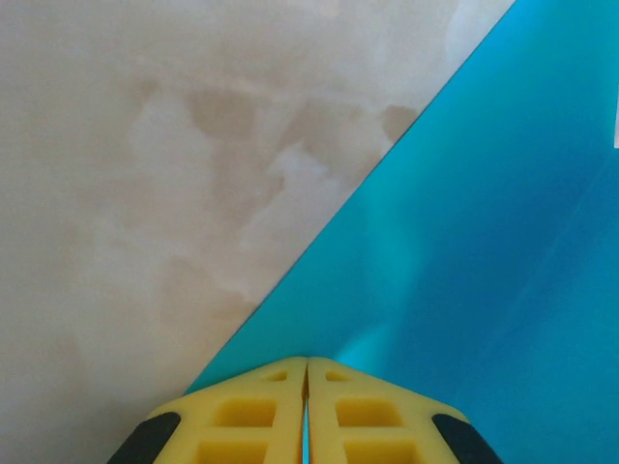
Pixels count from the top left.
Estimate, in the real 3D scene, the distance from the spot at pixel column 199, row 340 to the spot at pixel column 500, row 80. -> 3.4 inches.
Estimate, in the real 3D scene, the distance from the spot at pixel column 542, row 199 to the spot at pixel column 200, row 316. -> 4.5 inches.
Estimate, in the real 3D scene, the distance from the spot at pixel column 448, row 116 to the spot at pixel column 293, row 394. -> 2.6 inches.
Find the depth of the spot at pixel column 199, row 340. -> 2.8 inches.
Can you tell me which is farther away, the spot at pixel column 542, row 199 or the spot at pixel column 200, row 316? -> The spot at pixel column 542, row 199.
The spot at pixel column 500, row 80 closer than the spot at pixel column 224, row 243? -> No.
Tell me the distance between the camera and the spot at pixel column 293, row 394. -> 2.8 inches.
